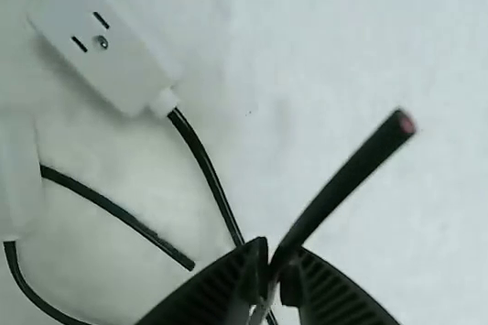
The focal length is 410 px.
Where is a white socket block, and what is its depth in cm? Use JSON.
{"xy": [19, 188], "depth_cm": 18.2}
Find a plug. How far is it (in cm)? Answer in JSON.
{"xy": [97, 37], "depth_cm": 14.6}
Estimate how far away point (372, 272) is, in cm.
19.6
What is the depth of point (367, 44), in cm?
16.3
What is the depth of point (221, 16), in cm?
16.2
